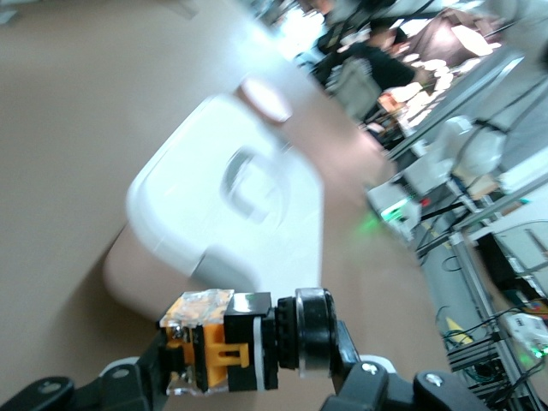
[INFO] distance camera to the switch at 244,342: 12.2 cm
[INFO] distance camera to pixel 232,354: 12.4 cm
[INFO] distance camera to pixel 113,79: 62.3 cm
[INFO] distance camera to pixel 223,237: 34.5 cm
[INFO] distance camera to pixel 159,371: 12.6 cm
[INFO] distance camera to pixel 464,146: 99.7 cm
